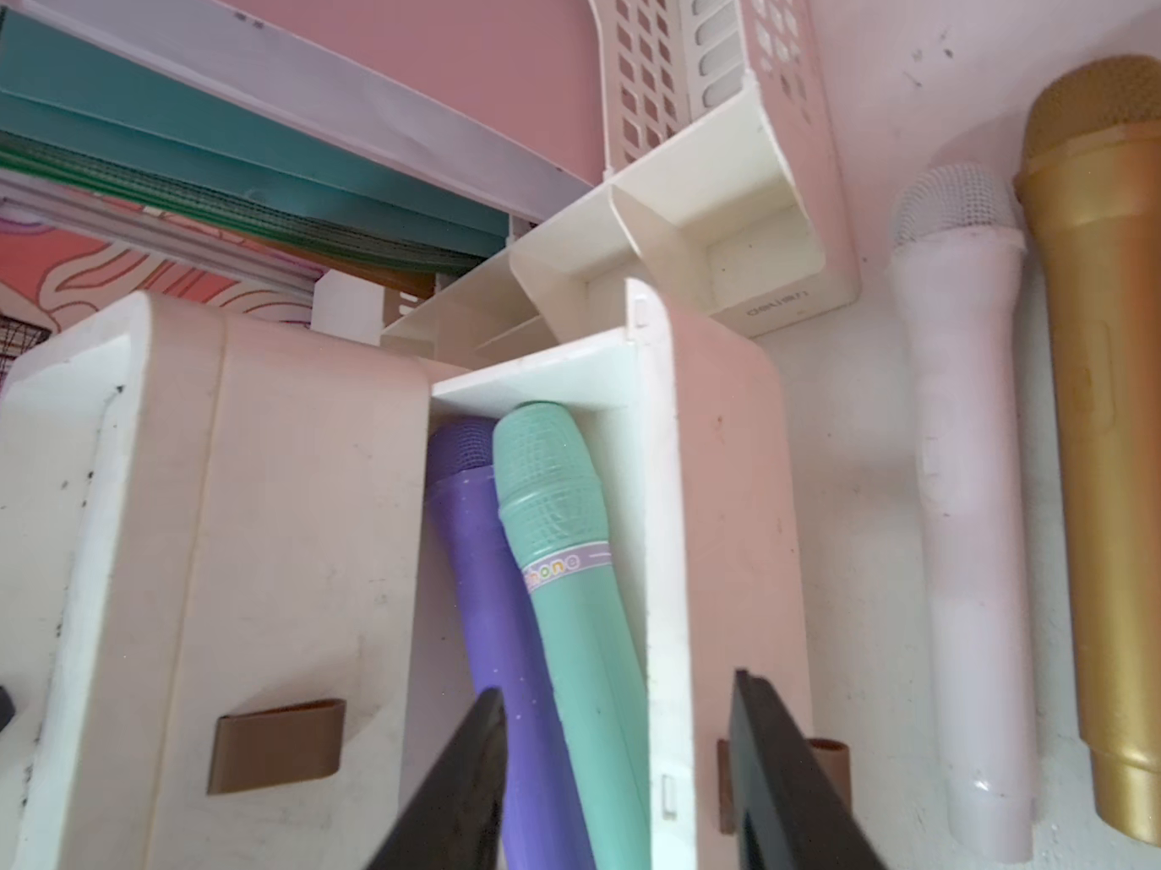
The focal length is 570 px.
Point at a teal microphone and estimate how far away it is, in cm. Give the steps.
Position in the image: (551, 497)
Opposite edges: (548, 663), (631, 640)
Apparent size = sqrt((631 - 548)^2 + (663 - 640)^2) = 86 px
True size: about 3.3 cm
Depth = focal length * true size / apparent size = 570 * 3.3 / 86 = 21.9 cm
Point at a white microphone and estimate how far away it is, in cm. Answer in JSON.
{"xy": [956, 231], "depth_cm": 21.6}
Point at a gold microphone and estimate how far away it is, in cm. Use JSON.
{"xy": [1109, 153], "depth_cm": 19.0}
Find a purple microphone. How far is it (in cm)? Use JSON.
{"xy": [539, 856], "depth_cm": 21.3}
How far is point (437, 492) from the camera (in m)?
0.258
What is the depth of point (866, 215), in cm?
28.4
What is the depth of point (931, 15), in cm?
28.0
